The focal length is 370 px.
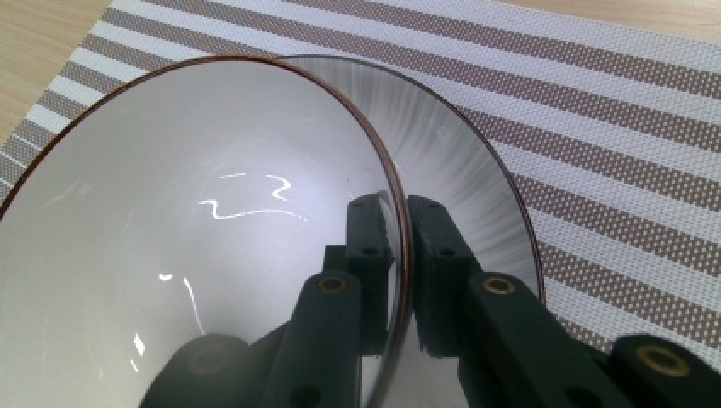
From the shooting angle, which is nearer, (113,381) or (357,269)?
(357,269)

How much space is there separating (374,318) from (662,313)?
4.29 inches

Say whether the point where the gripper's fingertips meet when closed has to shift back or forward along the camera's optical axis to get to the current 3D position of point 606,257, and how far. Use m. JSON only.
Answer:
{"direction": "forward", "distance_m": 0.020}

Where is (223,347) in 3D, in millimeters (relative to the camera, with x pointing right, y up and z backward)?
(-21, -22, -56)

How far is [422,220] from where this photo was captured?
0.292 feet

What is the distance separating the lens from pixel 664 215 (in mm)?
132

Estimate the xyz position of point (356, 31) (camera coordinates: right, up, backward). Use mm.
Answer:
(-2, 89, -192)

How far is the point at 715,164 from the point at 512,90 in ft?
0.252

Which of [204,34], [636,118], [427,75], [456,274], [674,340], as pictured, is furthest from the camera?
[204,34]

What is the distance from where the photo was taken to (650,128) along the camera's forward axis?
0.143 metres

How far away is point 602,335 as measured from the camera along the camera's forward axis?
0.124 meters

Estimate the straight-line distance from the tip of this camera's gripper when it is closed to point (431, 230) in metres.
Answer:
0.029

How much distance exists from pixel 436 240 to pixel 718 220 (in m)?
0.119

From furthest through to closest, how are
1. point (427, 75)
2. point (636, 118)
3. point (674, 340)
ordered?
1. point (427, 75)
2. point (636, 118)
3. point (674, 340)

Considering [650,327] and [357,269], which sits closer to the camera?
[357,269]

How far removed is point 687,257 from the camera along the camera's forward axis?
126 mm

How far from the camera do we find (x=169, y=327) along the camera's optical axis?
148 millimetres

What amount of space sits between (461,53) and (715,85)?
0.099 meters

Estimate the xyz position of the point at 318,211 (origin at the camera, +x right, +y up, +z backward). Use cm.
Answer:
(-1.6, -0.3, -14.4)

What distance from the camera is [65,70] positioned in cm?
23.6

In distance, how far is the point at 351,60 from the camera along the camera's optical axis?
0.453 ft

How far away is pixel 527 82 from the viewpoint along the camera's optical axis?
16.1cm

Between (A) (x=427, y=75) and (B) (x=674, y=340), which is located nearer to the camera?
(B) (x=674, y=340)

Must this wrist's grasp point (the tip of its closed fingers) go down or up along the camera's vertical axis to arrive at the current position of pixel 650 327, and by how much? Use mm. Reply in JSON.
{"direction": "down", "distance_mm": 35}

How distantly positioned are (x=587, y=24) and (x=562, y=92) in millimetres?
38

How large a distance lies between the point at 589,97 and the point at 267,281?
0.497 ft

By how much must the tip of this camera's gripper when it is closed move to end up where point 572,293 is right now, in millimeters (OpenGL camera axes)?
(67, -26, -18)
